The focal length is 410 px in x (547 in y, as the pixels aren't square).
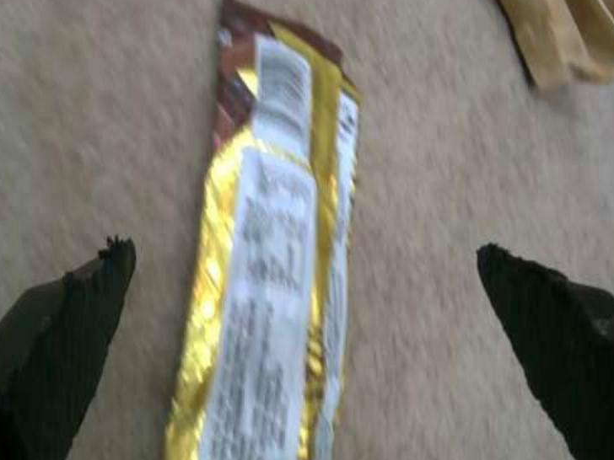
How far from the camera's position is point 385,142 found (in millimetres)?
212

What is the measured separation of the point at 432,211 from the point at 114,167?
0.160m

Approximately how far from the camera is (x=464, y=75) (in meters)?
0.265

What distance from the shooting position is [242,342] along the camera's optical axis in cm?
13.3

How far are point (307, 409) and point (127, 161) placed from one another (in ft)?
0.294

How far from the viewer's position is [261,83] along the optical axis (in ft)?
0.515

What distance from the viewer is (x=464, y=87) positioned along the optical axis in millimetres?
263

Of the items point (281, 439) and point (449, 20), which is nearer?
point (281, 439)

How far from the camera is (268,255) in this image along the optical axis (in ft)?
0.469

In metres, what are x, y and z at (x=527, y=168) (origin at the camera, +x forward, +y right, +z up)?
(0.294, 0.150, 0.031)

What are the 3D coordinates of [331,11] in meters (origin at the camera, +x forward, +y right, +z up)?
(0.202, 0.011, 0.079)

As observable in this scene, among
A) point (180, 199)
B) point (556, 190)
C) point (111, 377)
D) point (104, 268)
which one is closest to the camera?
point (104, 268)

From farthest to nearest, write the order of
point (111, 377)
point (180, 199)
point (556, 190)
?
point (556, 190)
point (180, 199)
point (111, 377)

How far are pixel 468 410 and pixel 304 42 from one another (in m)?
0.160

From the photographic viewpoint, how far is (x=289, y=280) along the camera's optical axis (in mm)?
147

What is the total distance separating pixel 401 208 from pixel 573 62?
20.4 cm

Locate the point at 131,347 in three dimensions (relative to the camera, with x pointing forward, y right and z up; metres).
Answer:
(0.124, -0.056, -0.028)

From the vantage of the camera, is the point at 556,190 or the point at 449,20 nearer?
the point at 449,20

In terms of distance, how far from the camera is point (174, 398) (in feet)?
0.399

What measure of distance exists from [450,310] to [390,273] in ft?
0.147

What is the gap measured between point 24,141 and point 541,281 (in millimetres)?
143

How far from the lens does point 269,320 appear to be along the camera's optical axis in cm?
14.0

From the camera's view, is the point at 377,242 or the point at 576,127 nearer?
the point at 377,242
